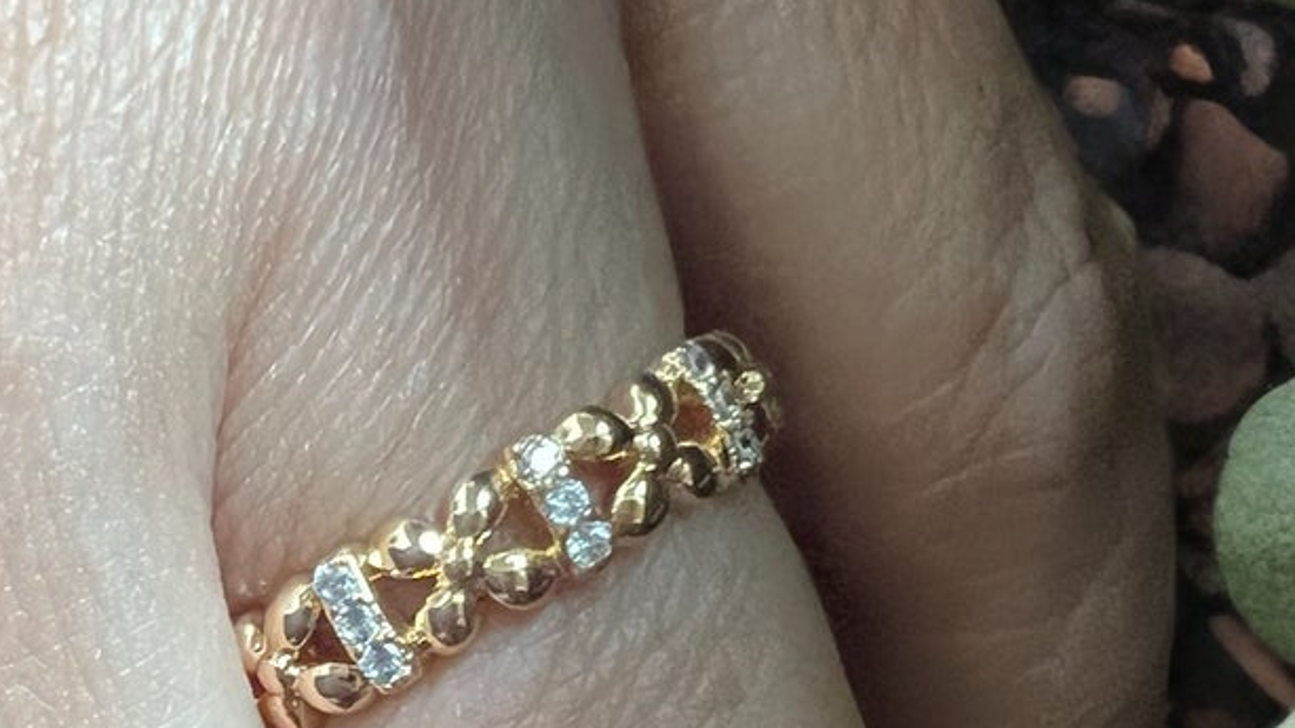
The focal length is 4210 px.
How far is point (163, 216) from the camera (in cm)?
14.2
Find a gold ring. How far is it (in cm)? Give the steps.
Location: (505, 539)
Opposite edges: (256, 691), (762, 378)
Size in pixels = √((762 - 256)² + (691 - 378)²) = 595 px
Actual size ≈ 2.1 cm
Depth = focal length · actual size / size in pixels = 4210 · 2.1 / 595 = 14.9 cm
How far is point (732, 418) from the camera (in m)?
0.151
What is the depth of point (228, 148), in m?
0.143
